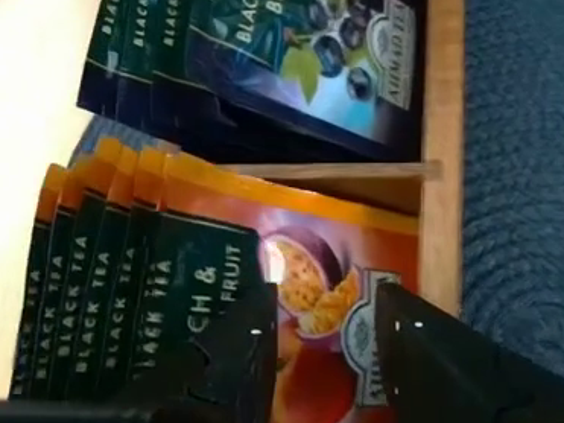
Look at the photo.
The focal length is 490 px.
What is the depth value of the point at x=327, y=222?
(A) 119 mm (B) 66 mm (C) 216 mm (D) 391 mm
A

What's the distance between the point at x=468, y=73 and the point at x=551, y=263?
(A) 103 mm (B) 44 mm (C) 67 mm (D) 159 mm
C

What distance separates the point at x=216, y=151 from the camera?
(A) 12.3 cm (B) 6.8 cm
A

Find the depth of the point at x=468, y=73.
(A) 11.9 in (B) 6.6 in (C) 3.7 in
B

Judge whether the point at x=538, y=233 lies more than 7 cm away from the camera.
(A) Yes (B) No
A

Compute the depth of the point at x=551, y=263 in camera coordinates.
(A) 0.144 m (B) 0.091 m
A

